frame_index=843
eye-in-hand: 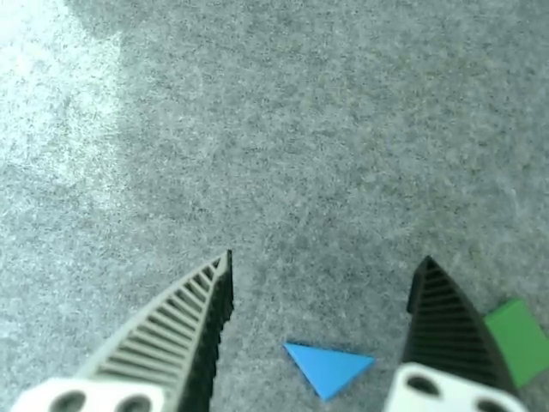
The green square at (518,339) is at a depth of 17.5 cm.
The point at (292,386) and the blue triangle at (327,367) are 2.1 cm apart.
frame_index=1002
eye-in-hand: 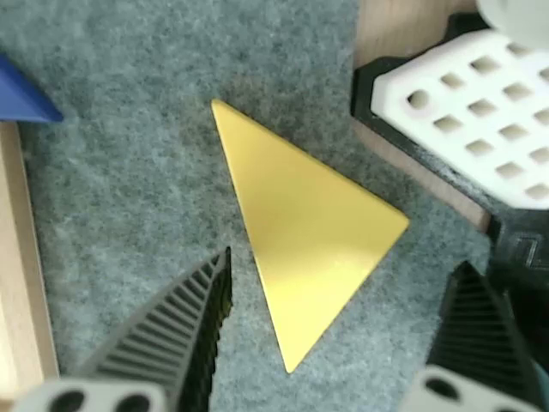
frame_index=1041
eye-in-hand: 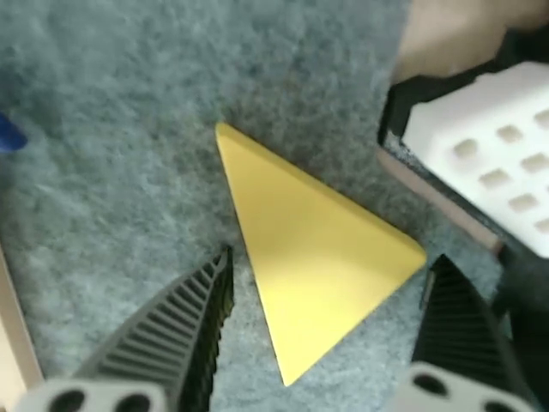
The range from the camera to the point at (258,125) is 10.2 cm.
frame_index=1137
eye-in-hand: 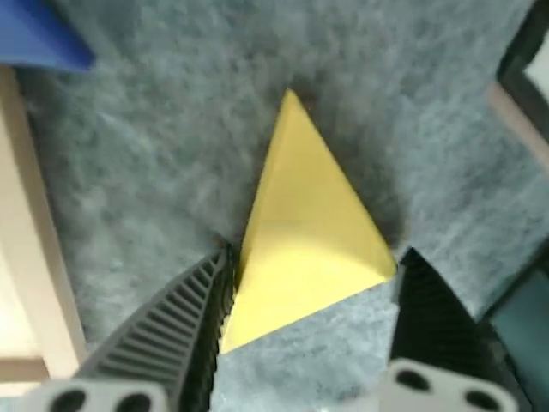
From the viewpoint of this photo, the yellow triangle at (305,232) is 10.9 cm away.
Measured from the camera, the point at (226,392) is 20.1 cm away.
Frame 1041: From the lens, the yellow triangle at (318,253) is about 11.5 cm away.
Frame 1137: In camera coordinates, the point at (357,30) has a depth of 8.2 cm.
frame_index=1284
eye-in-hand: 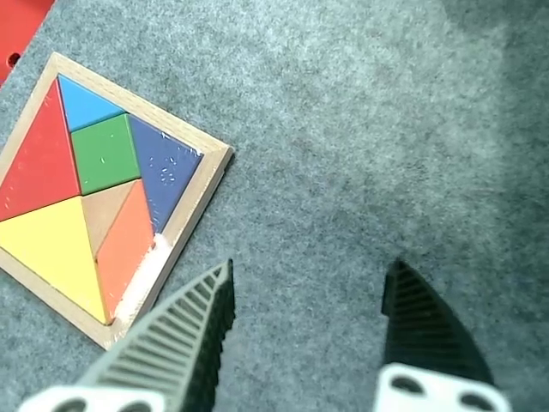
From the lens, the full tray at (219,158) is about 20.3 cm away.
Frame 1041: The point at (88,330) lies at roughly 13.9 cm from the camera.
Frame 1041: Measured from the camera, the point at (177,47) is 9.2 cm away.
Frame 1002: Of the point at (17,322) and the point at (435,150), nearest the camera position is the point at (435,150).
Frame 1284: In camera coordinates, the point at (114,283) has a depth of 21.7 cm.
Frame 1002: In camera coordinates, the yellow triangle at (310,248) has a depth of 12.3 cm.
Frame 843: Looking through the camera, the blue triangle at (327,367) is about 18.1 cm away.
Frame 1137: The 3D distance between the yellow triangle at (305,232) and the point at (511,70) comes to 6.2 cm.
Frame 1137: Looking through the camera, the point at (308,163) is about 9.6 cm away.
